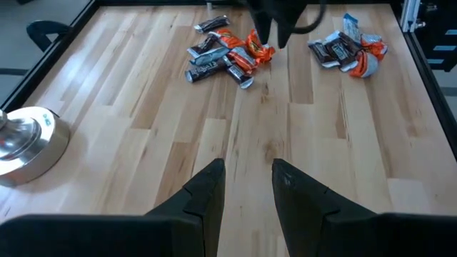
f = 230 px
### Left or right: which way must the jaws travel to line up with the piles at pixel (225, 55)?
Left

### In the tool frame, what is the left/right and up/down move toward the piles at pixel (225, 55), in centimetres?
2.1 cm to the left / 3.9 cm up

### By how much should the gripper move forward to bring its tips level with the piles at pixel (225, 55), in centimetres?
37.7 cm

